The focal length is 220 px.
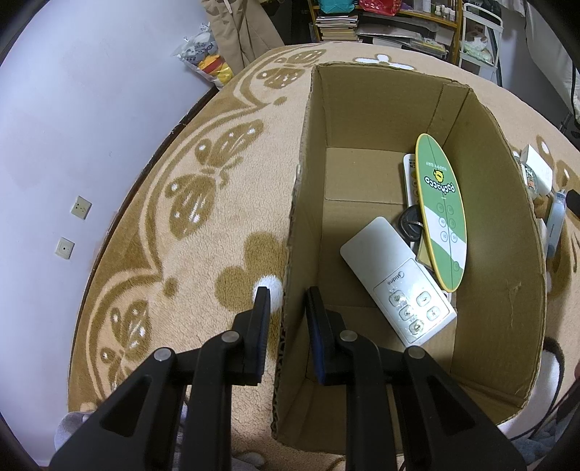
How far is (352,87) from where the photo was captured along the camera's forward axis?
0.153m

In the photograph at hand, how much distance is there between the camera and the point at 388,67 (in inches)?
4.99

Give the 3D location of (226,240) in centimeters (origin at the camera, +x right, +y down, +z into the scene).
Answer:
(-6.6, 0.3, 23.6)

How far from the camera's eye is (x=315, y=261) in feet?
0.563

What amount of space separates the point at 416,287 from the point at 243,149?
0.261 meters

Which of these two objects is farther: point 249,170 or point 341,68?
point 249,170

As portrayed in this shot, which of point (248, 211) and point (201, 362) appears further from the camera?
point (248, 211)

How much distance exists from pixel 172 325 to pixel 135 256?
12.9 centimetres

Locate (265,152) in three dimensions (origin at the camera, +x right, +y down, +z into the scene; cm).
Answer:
(-2.7, -10.7, 27.0)

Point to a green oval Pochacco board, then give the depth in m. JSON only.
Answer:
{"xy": [440, 210], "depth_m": 0.154}

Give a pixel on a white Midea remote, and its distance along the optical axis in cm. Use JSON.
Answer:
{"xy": [399, 281], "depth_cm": 15.7}

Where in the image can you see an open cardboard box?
(500, 225)

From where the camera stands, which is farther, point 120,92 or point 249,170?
point 120,92

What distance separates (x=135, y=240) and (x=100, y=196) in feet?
2.664

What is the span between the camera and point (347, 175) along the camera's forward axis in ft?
0.719

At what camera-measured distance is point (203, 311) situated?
21.0 cm

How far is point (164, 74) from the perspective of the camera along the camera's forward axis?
29.54 inches

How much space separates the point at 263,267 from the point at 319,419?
0.504ft

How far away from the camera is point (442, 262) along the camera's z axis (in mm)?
145

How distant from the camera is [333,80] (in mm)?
151

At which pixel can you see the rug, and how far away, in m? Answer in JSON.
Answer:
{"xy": [203, 232], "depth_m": 0.248}
